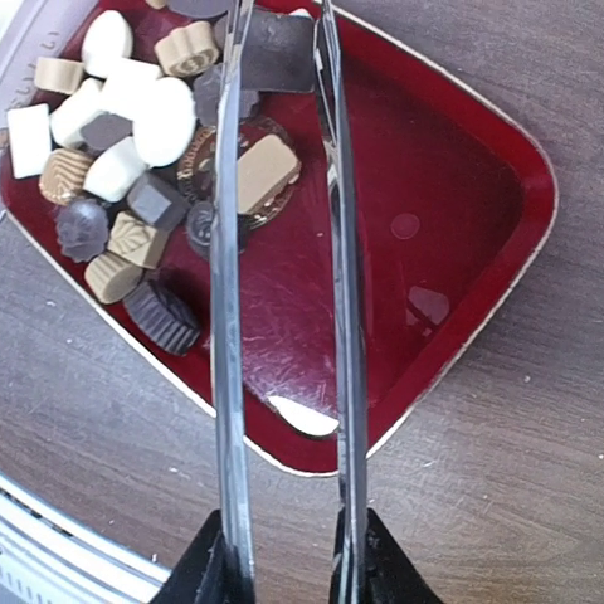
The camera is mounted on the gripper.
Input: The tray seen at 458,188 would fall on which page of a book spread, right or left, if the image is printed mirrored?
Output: left
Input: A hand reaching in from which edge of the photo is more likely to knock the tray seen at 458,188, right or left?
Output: right
